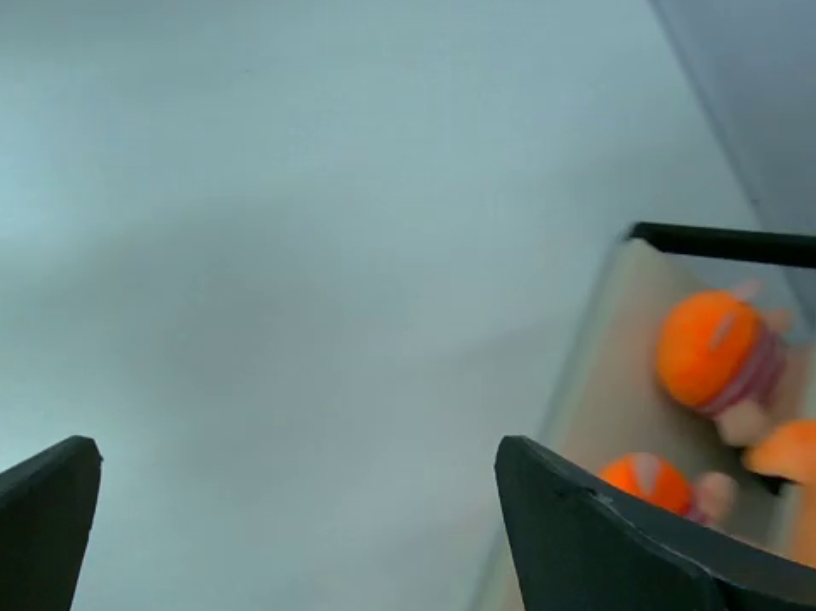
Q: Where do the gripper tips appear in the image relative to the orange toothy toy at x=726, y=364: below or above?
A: below
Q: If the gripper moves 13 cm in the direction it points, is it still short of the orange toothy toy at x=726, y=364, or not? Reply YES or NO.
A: YES
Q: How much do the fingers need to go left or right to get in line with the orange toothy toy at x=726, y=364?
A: right: 28.0 cm
